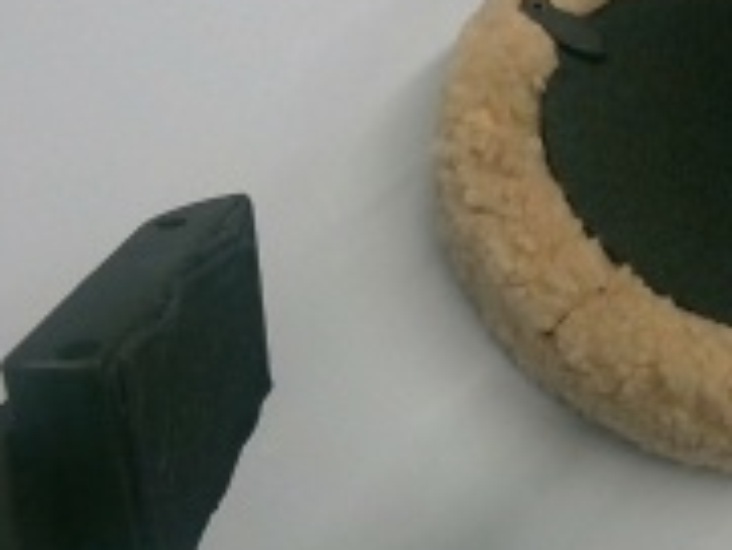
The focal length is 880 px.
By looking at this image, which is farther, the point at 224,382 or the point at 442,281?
the point at 442,281

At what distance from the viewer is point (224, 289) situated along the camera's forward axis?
0.323 ft

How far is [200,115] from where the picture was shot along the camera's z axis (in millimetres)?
209

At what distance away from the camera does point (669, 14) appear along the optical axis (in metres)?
0.194

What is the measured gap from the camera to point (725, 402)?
0.148 m

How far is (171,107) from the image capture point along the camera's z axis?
0.210 m

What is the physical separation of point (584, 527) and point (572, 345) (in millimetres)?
36

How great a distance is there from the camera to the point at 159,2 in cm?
22.6

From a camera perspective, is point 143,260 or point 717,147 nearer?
point 143,260

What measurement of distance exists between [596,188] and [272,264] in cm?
7.0

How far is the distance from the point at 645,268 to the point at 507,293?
27mm

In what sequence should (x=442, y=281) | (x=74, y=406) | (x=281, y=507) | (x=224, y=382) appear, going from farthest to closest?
(x=442, y=281)
(x=281, y=507)
(x=224, y=382)
(x=74, y=406)

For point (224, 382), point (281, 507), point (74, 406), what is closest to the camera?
point (74, 406)

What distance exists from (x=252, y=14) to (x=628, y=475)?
143 mm

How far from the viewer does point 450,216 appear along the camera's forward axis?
177 millimetres

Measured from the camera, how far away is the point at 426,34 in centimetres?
22.4

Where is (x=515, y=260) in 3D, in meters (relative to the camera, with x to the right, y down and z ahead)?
(0.029, -0.003, 0.165)

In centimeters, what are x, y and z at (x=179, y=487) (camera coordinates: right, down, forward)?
(-1.7, 2.0, 8.7)

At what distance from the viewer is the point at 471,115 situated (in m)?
0.179

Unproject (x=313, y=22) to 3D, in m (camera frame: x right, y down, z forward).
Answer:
(-0.012, -0.063, 0.225)

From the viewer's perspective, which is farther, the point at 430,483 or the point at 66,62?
the point at 66,62

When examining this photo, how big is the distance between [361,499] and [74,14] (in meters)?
0.137

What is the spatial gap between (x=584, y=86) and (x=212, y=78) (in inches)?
3.45
